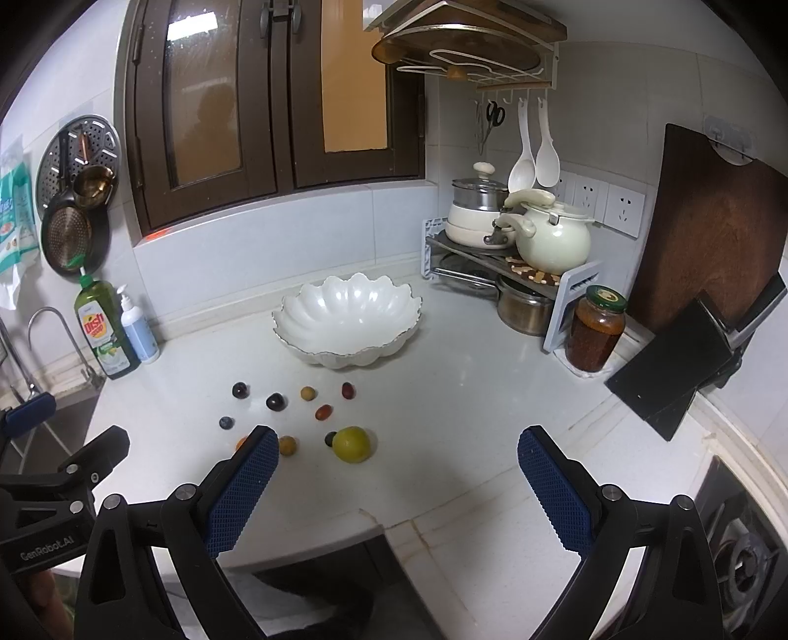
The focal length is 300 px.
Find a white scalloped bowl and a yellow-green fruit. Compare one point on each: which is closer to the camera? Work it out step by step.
White scalloped bowl: at (338, 323), depth ≈ 61.9 cm
Yellow-green fruit: at (351, 445), depth ≈ 34.7 cm
Depths: 34.7 < 61.9
Closer to the camera: yellow-green fruit
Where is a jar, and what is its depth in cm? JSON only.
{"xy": [597, 323], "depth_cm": 43.1}
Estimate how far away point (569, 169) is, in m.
0.508
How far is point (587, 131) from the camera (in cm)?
42.2
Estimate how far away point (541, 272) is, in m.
0.532
